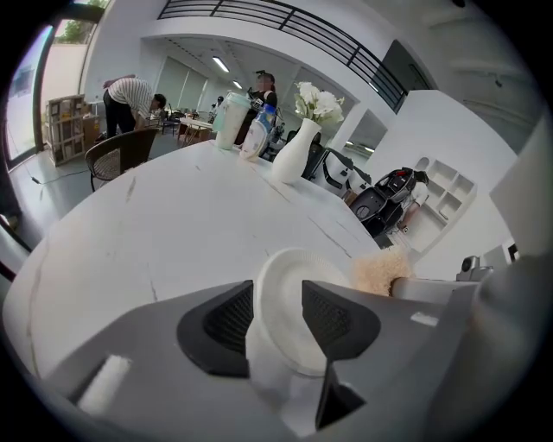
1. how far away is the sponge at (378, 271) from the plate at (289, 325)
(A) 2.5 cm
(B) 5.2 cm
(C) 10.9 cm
C
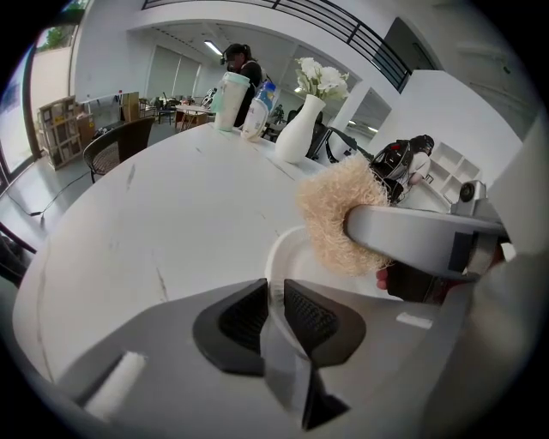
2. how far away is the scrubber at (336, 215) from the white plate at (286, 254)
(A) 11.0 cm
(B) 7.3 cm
B
